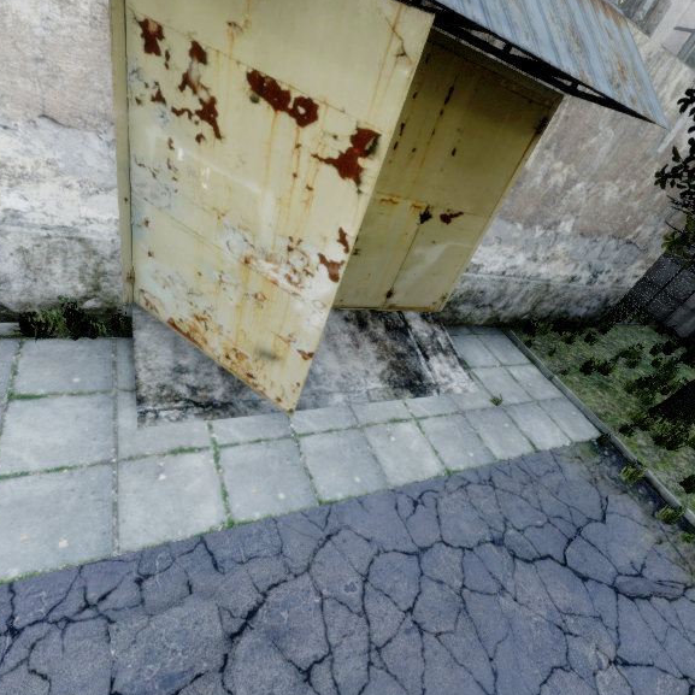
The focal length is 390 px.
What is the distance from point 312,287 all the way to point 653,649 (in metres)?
5.60

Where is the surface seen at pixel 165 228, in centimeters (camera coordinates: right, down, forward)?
(-206, -134, 442)

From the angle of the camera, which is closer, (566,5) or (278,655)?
(278,655)

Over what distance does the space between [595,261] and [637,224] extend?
1.09m

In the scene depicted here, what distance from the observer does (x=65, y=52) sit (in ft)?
11.7

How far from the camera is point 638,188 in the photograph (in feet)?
26.1

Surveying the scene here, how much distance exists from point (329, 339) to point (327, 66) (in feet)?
13.3

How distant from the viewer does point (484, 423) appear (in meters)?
6.45

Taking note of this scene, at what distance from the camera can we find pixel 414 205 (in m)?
6.10

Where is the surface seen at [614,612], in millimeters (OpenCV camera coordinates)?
(3200, 3180, 4500)

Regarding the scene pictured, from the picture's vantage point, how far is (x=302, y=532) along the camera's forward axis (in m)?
4.05

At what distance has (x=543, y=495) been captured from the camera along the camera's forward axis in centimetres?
560

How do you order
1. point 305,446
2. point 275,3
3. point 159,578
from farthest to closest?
point 305,446, point 159,578, point 275,3

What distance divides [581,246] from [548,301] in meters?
1.50

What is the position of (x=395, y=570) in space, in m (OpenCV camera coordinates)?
(0.52, 2.40, 4.06)

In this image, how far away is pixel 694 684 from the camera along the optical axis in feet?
13.5

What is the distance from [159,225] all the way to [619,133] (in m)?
7.57

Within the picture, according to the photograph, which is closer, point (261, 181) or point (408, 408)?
point (261, 181)

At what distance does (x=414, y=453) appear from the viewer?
543 cm

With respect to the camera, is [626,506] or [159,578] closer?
[159,578]

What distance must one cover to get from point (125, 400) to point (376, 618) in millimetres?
3679

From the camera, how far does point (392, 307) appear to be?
7467 millimetres

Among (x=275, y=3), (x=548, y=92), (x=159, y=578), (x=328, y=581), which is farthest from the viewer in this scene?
(x=548, y=92)
